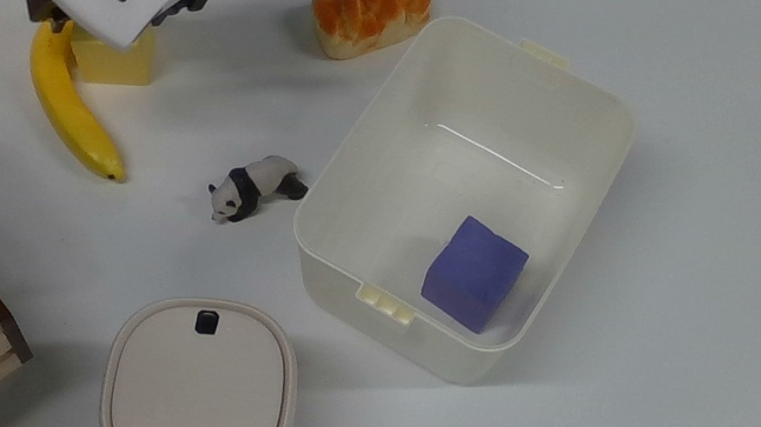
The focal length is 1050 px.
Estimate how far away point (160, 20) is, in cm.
94.6
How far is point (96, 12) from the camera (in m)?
0.736
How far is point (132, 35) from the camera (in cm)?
74.5
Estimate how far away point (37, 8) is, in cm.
85.1
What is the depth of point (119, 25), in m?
0.741
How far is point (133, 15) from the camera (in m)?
0.743
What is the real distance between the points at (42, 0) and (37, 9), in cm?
1.8
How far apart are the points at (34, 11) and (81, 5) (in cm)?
14.0
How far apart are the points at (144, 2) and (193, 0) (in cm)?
16.4
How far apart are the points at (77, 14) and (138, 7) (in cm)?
4.3
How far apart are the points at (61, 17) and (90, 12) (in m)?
0.153
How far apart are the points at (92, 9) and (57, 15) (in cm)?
15.3
